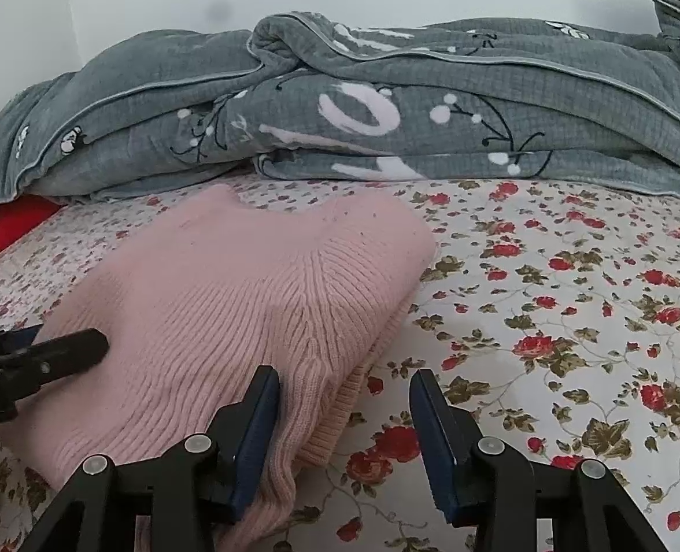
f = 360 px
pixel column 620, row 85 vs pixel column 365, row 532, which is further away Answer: Pixel column 620, row 85
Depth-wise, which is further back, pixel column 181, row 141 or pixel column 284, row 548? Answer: Pixel column 181, row 141
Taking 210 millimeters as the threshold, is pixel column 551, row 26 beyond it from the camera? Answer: Yes
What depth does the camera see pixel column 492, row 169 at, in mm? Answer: 353 millimeters
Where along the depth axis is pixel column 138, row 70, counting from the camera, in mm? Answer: 450 millimeters
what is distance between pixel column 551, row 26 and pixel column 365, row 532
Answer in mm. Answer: 722 millimeters
